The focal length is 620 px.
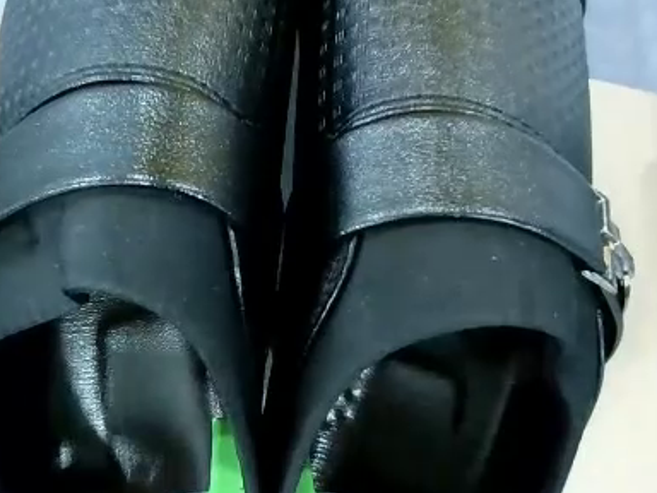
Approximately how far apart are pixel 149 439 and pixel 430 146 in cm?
8.5

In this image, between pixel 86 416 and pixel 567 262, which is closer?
pixel 567 262

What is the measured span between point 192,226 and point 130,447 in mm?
60

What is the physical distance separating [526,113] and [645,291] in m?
0.30

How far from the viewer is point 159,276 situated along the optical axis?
0.09m

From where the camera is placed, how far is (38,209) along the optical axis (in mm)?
96

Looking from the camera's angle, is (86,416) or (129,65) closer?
(129,65)

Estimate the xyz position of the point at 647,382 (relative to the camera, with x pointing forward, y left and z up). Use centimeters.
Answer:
(35.3, -20.5, -8.2)

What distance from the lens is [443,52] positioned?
4.34 inches

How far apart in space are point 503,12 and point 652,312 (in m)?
0.31

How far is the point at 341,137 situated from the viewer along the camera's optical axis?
0.11 metres

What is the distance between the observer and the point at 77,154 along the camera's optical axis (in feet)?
0.32

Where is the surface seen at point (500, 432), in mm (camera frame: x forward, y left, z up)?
(122, -36, -38)

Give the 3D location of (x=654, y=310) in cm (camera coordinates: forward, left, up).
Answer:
(35.7, -20.9, -3.7)

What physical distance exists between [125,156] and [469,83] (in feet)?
0.20

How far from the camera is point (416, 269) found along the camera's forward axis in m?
0.10

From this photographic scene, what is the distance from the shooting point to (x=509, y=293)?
9.3 centimetres

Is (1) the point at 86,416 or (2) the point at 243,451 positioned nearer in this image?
(2) the point at 243,451

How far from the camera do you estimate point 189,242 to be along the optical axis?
9.8cm

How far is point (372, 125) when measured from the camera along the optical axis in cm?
10.9

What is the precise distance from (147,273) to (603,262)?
7.6cm
